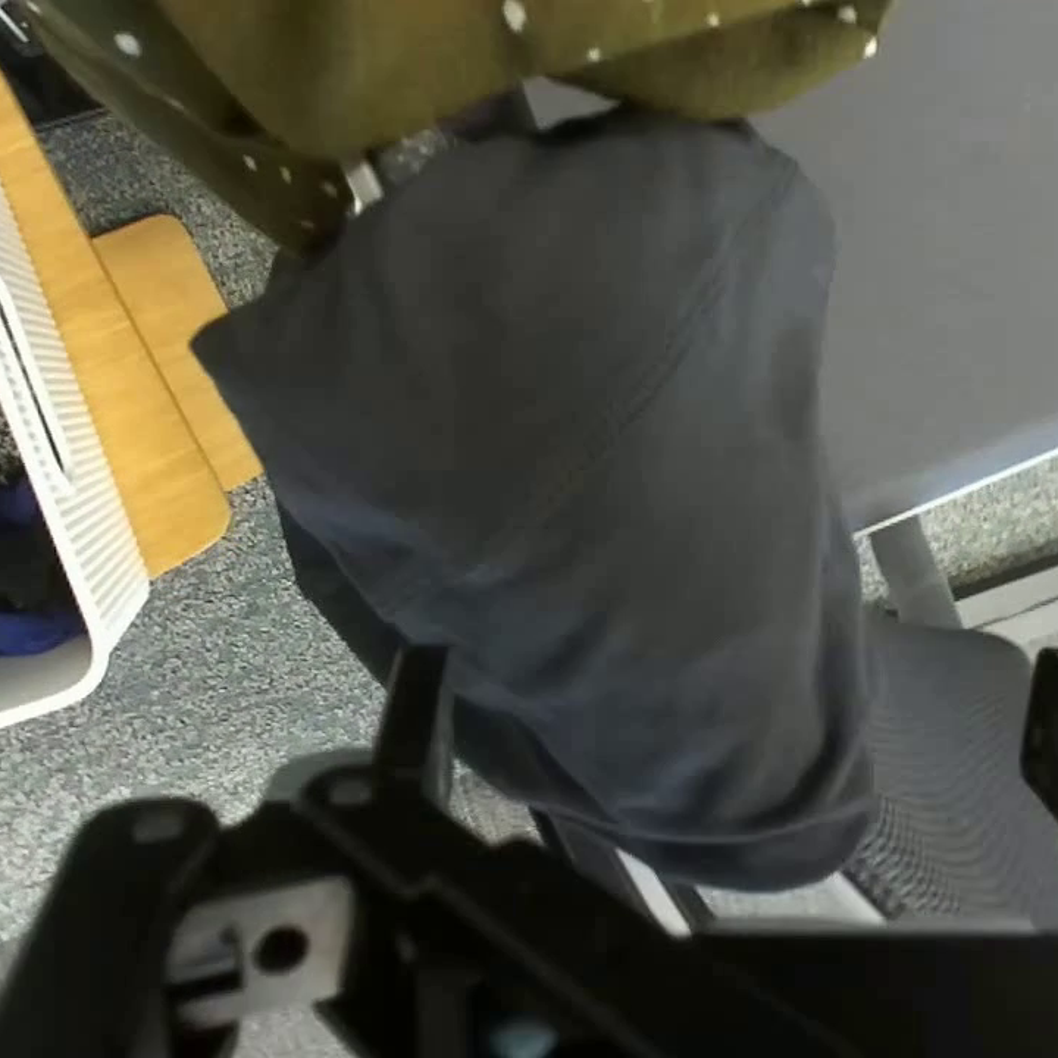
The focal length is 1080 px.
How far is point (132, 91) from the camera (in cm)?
19.0
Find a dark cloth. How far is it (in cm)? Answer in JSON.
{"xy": [597, 487], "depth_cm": 17.4}
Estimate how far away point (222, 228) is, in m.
1.240
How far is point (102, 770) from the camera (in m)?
1.279
